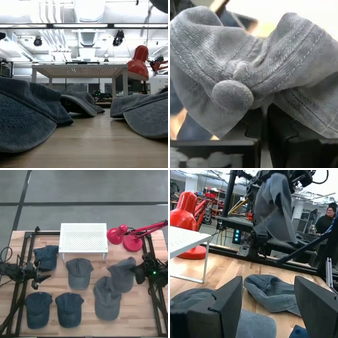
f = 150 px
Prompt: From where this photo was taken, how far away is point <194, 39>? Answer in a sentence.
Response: That's 8.7cm.

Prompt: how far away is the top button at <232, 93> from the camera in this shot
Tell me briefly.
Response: 8.0cm.

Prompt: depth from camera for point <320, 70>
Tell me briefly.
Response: 8.7cm or so.

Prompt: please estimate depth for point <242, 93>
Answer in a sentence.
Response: Its depth is about 8.0cm.

